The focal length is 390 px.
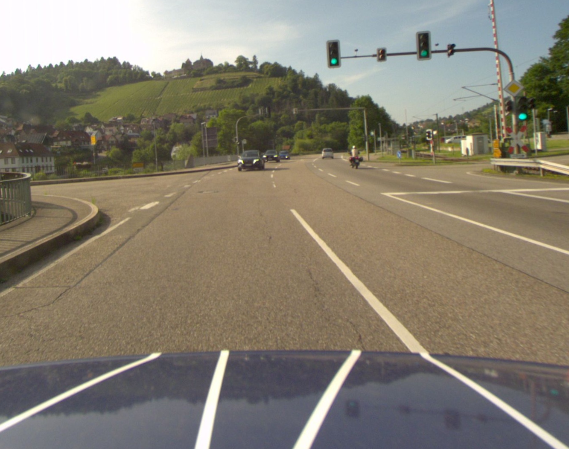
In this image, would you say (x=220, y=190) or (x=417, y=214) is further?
(x=220, y=190)

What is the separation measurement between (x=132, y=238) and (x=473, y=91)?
133 ft

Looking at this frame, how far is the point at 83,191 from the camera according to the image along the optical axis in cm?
1681

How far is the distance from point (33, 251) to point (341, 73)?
54.4 feet

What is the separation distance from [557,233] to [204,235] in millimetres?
7095

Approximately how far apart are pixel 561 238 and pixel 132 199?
1226 cm

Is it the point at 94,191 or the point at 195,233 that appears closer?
the point at 195,233

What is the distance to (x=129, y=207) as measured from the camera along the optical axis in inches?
464

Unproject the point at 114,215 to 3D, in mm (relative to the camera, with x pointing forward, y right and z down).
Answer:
(10416, -4809, -222)

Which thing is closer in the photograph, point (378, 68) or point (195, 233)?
point (195, 233)

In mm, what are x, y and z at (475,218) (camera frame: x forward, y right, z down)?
(10791, 4674, -227)

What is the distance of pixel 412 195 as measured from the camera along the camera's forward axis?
16193 millimetres

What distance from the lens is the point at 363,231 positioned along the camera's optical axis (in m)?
9.30

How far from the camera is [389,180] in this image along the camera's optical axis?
2402 cm

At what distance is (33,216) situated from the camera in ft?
29.7

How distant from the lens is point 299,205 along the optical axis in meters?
13.6

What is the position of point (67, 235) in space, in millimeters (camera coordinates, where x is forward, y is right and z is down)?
(6981, -4154, 233)

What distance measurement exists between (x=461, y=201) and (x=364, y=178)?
11.6m

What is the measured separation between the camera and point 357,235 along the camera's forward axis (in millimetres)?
8745

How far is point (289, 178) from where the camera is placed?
89.4 ft

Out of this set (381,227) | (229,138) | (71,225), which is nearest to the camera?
(71,225)

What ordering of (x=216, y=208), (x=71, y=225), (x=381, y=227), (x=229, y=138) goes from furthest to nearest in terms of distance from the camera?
(x=229, y=138)
(x=216, y=208)
(x=381, y=227)
(x=71, y=225)

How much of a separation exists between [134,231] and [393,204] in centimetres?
875
